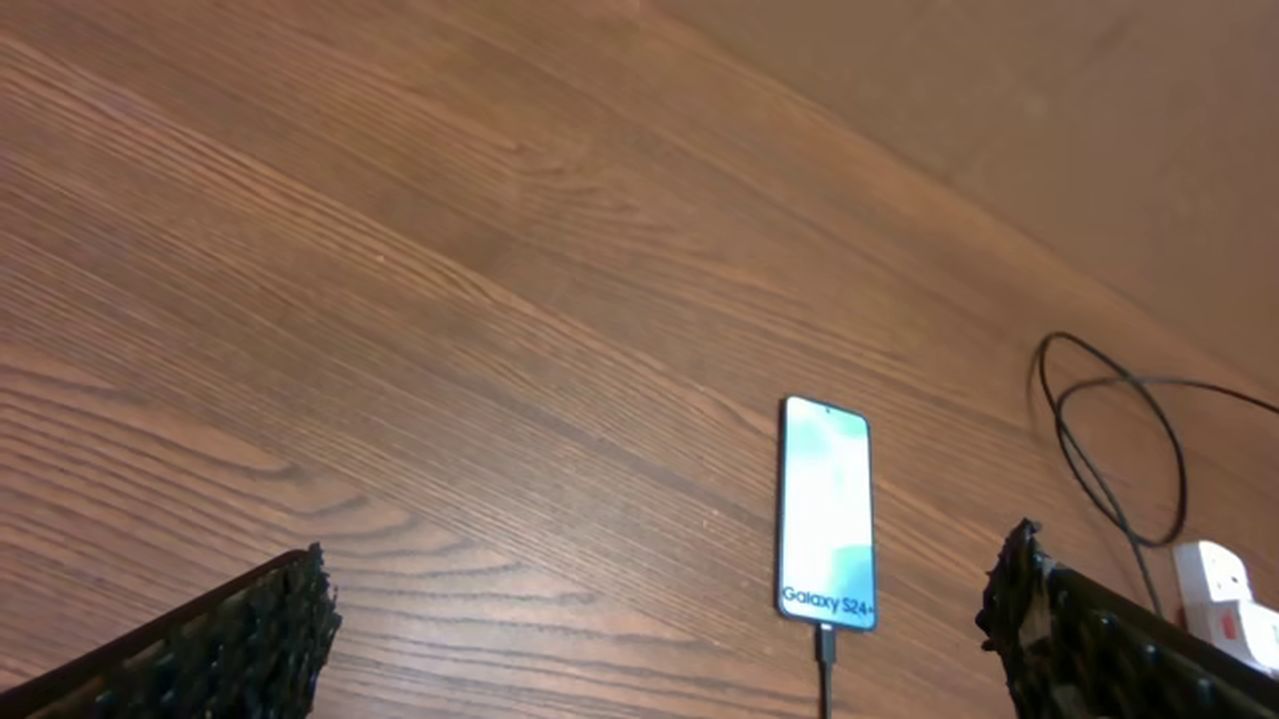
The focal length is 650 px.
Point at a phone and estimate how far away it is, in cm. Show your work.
Pixel: (824, 502)
Endpoints: (827, 406), (827, 622)
Apparent span = 622 - 406 = 216 px
Actual span ≈ 15.2 cm
Distance from the camera = focal length × actual span / apparent span = 650 × 15.2 / 216 = 45.7 cm
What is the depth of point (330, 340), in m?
0.381
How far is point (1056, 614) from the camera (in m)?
0.078
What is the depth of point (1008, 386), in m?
0.595
